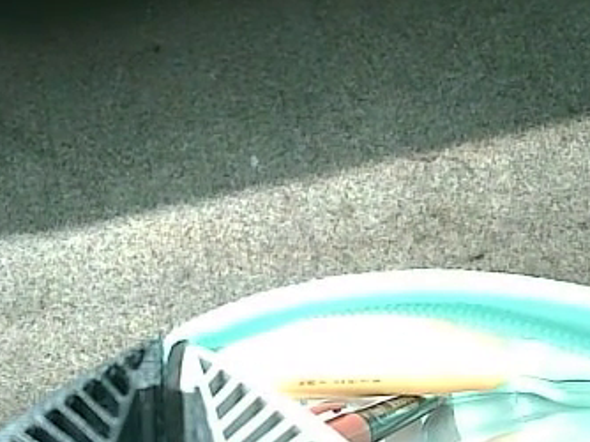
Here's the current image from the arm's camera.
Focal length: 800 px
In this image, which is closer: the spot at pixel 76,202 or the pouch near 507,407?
the pouch near 507,407
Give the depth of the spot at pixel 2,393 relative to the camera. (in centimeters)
28.4 cm
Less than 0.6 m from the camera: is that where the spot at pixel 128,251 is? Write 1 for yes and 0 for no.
1
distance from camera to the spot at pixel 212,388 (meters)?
0.124 m
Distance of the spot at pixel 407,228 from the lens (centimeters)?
28.4 cm
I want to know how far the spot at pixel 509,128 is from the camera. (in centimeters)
28.5 cm
